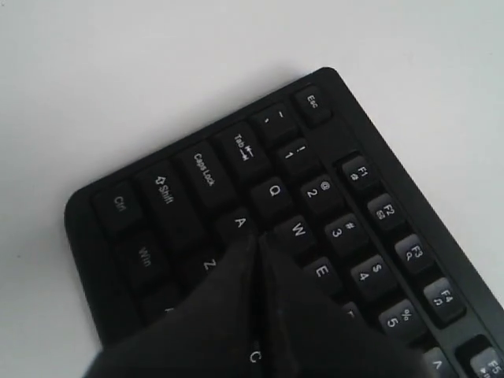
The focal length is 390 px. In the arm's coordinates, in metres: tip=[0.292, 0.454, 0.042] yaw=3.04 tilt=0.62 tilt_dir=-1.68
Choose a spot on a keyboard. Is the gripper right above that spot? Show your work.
Keyboard: pixel (298, 167)
Spot straight below the gripper: (251, 281)
Error right in the picture ≈ 0.018 m
Error up in the picture ≈ 0.046 m
Picture right, in the arm's axes = (cos(yaw), sin(yaw)) = (cos(3.04), sin(3.04)) = (-0.995, 0.101)
Picture up, in the arm's axes = (-sin(yaw), cos(yaw)) = (-0.101, -0.995)
Move = error right × picture right + error up × picture up = 0.018 × (-0.995, 0.101) + 0.046 × (-0.101, -0.995) = (-0.023, -0.044) m
Goal = tip + move = (0.292, 0.454) + (-0.023, -0.044) = (0.269, 0.410) m
Length of the move = √((-0.023)² + (-0.044)²) = 0.050 m
Lined up (within 0.02 m)? 0.050 ≥ 0.02, so no
